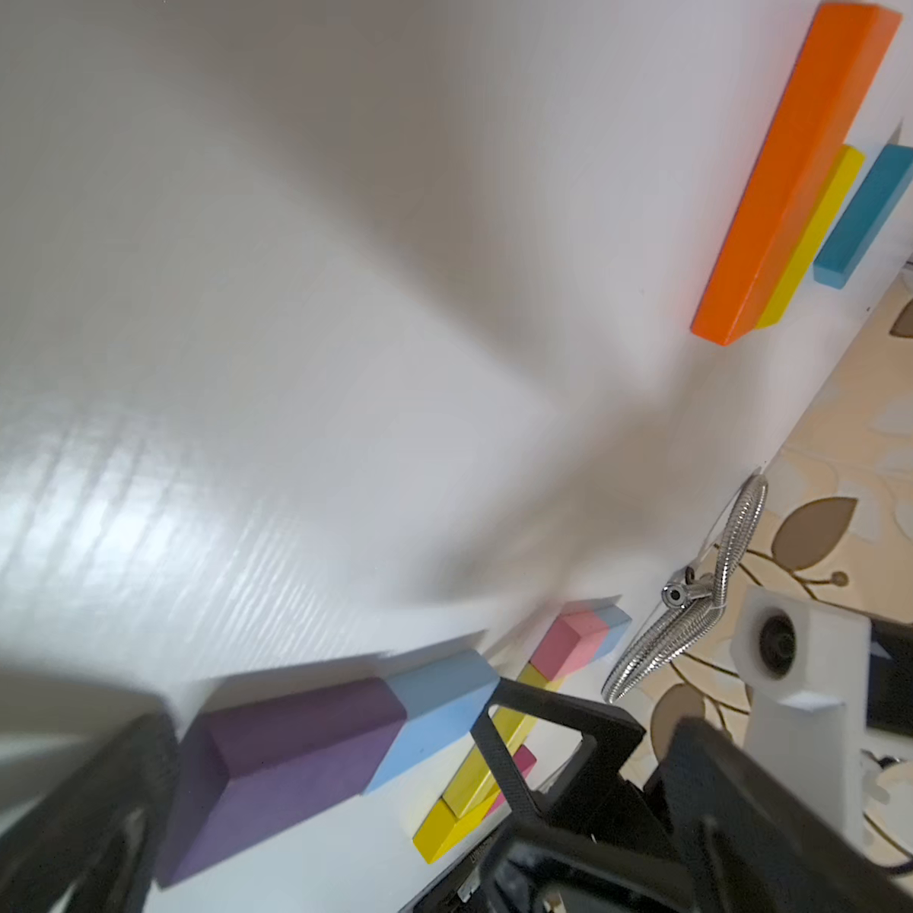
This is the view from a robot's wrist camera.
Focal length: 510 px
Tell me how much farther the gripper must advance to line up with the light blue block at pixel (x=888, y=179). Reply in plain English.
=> Something like 22.2 cm.
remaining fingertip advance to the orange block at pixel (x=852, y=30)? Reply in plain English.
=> Roughly 10.5 cm.
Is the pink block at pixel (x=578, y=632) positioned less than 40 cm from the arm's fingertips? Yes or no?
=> yes
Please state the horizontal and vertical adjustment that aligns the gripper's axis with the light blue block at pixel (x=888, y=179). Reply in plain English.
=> To line the gripper up with the light blue block at pixel (x=888, y=179) in its own frame, it should move 23.2 cm right and 8.9 cm up.
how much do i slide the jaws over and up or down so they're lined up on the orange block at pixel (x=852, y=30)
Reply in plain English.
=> Needs 11.3 cm right and 12.1 cm up to point at the orange block at pixel (x=852, y=30).
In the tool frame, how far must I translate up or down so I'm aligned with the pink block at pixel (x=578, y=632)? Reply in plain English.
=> The up/down move of the end effector in its own frame that lines it up with the pink block at pixel (x=578, y=632) is 10.6 cm down.
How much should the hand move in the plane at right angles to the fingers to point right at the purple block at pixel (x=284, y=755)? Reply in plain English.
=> 2.9 cm left and 1.1 cm down should do it.
